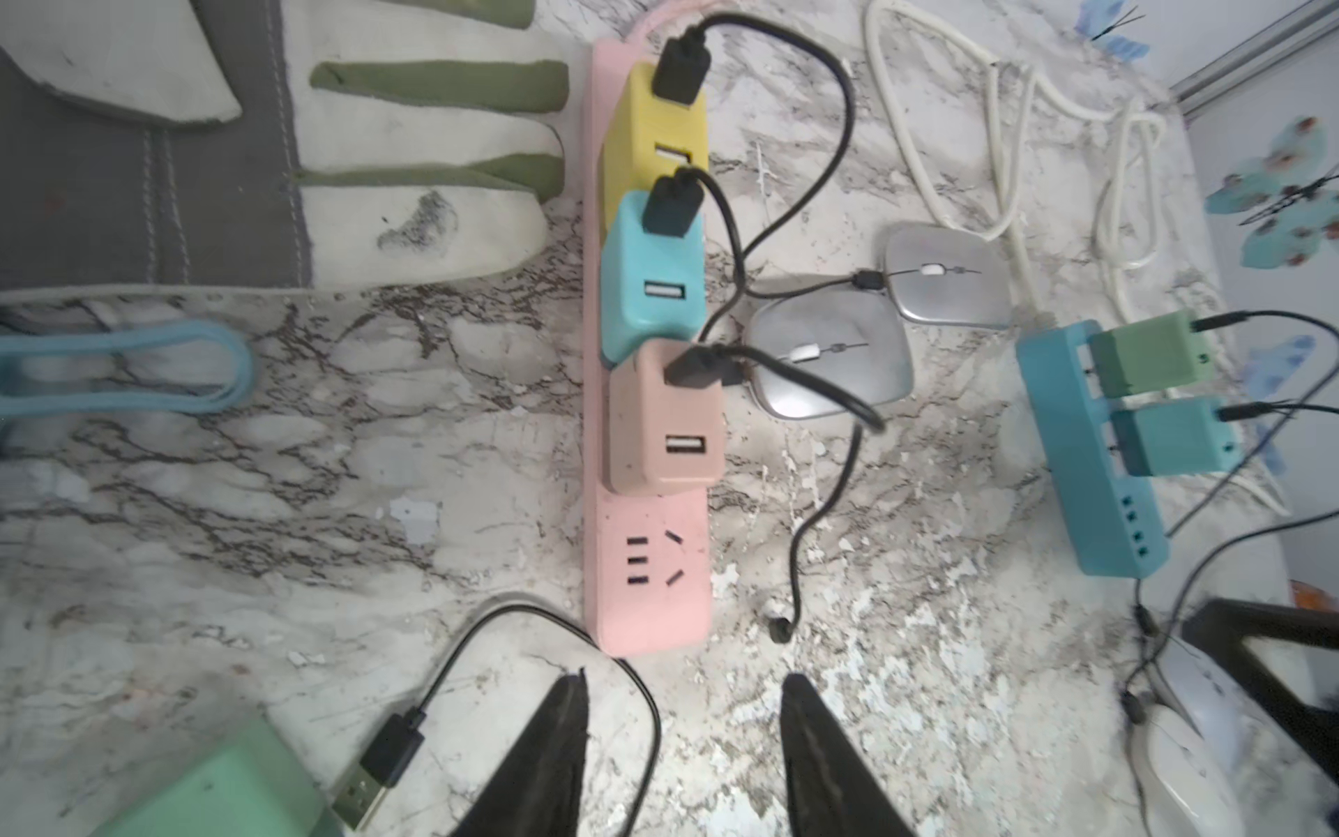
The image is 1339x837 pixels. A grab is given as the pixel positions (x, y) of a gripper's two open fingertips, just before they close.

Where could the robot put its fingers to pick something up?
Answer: [[800, 574], [843, 426]]

